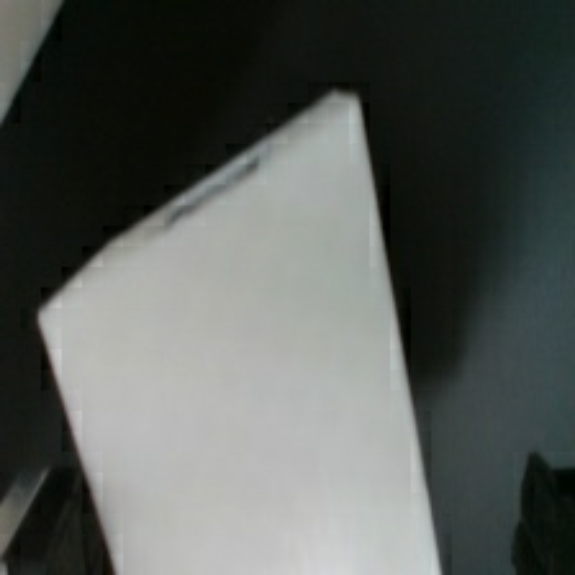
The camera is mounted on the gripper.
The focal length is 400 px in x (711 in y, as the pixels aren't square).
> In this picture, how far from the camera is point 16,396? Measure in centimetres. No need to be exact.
10
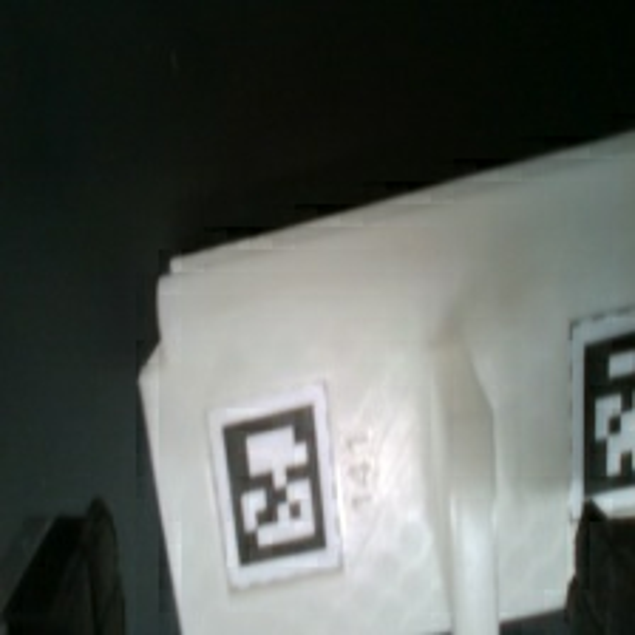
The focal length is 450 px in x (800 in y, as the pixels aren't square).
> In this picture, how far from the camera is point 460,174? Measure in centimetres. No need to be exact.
10
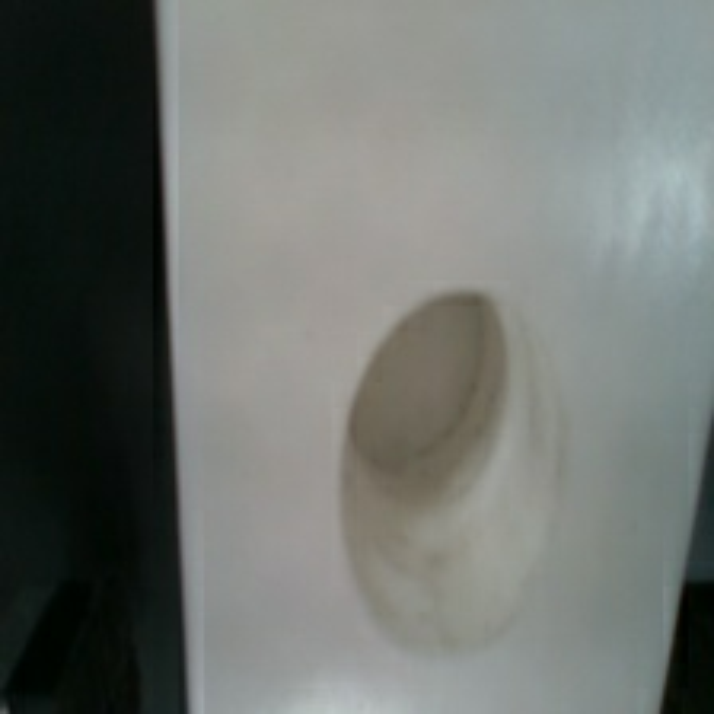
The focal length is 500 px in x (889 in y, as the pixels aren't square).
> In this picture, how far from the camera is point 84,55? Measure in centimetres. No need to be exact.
7
